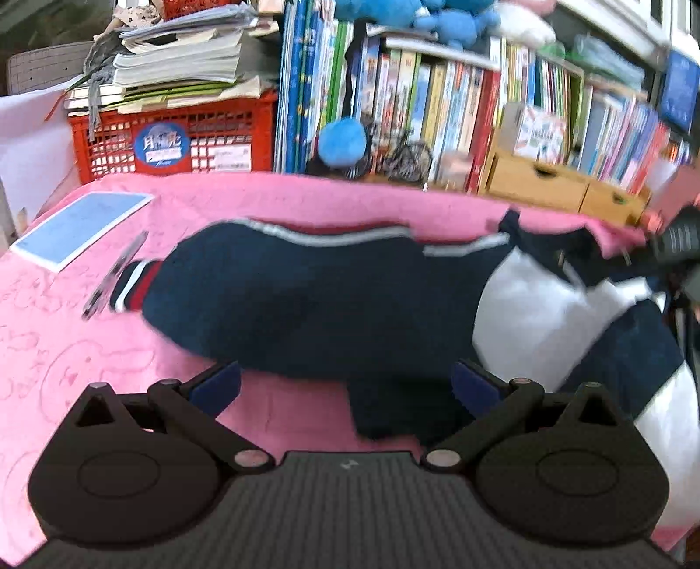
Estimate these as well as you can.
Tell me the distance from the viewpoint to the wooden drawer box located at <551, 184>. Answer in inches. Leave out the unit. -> 20
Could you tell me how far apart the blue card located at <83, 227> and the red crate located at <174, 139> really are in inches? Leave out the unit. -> 8
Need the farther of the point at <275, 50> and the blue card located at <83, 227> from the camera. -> point at <275, 50>
